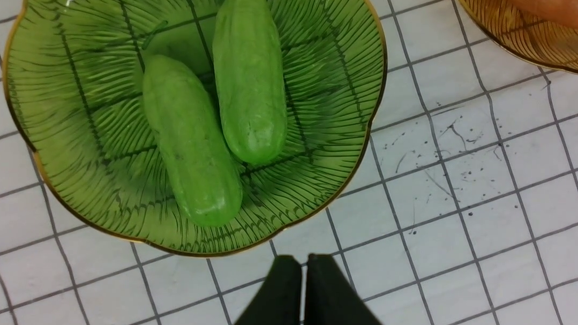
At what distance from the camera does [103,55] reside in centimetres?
35.5

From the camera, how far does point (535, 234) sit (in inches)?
14.40

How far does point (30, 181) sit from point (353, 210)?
0.771ft

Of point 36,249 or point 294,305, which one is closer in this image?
point 294,305

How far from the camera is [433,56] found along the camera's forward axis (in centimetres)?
36.9

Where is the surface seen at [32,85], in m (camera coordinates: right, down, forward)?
(-0.172, -0.051, 0.330)

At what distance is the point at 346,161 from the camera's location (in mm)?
333

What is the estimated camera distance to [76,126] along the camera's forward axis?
13.62 inches

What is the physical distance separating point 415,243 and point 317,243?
75 millimetres

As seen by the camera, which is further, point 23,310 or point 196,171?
point 23,310

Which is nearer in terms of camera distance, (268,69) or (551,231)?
(268,69)

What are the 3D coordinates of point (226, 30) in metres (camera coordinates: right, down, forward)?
(-0.041, -0.087, 0.319)

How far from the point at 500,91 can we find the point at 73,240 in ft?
1.098

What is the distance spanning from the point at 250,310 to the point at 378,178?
0.287 m

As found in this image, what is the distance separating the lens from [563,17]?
0.338m

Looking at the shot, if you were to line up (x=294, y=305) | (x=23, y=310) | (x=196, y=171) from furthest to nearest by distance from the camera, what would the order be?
1. (x=23, y=310)
2. (x=196, y=171)
3. (x=294, y=305)

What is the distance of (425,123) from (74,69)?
259 mm

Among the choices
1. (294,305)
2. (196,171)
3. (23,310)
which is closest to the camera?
(294,305)

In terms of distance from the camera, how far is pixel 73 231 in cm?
35.1

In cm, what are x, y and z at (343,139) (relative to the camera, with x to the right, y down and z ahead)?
(3.9, -1.6, 34.5)

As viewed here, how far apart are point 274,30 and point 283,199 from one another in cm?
11.7

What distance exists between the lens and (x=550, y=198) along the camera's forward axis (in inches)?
14.47

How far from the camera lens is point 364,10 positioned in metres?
0.334
